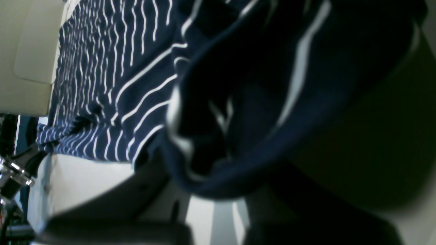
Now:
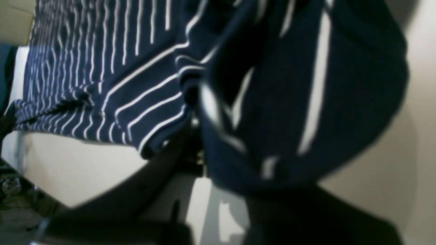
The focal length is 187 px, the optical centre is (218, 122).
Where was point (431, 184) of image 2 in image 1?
out of view
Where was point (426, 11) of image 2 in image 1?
out of view
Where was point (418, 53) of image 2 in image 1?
out of view
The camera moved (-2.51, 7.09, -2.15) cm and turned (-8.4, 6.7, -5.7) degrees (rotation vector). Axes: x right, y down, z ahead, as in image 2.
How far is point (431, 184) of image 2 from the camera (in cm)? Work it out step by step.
Same point in image 1: out of view, so can't triangulate
Estimated depth ≈ 9.2 cm
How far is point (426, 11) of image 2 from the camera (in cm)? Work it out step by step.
Same point in image 1: out of view, so can't triangulate
Estimated depth ≈ 9.7 cm
